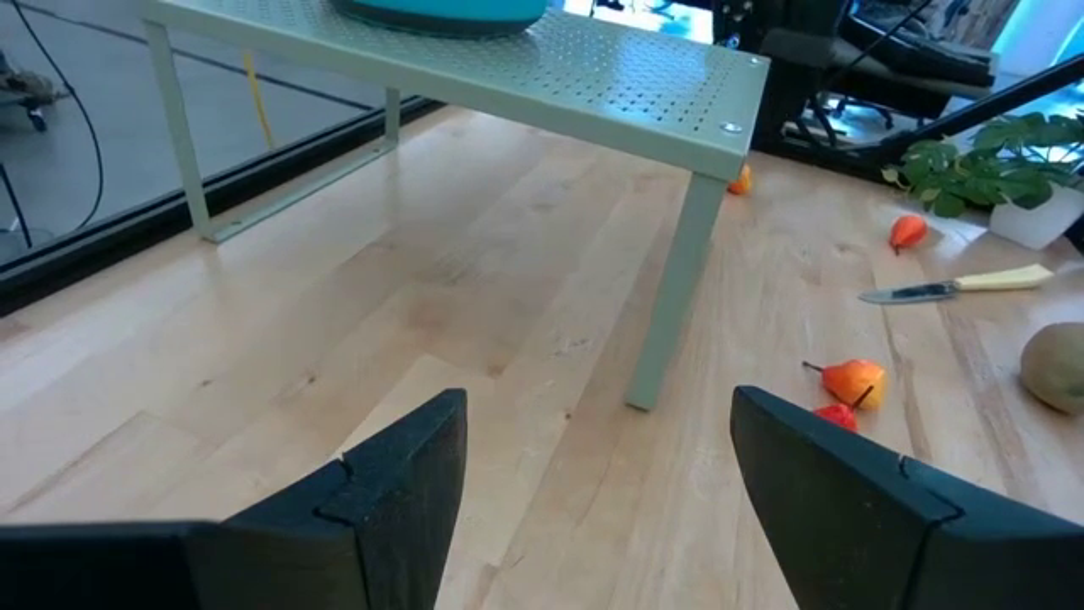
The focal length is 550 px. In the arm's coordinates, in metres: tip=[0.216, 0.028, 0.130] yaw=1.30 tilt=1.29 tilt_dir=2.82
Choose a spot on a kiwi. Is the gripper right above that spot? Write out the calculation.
Kiwi: pixel (1052, 358)
Where the gripper would land: below the image
Offset right in the image ≈ 0.337 m
Offset up in the image ≈ 0.188 m
Image right, in the arm's axes = (cos(yaw), sin(yaw)) = (cos(1.30), sin(1.30)) = (0.267, 0.964)
Image up, in the arm's axes = (-sin(yaw), cos(yaw)) = (-0.964, 0.267)
Move = offset right · image right + offset up · image up = 0.337 · (0.267, 0.964) + 0.188 · (-0.964, 0.267) = (-0.091, 0.375) m
Target = tip + move = (0.216, 0.028) + (-0.091, 0.375) = (0.125, 0.403) m
Length of the move = √((-0.091)² + 0.375²) = 0.386 m
Lined up (within 0.02 m)? 0.386 ≥ 0.02, so no
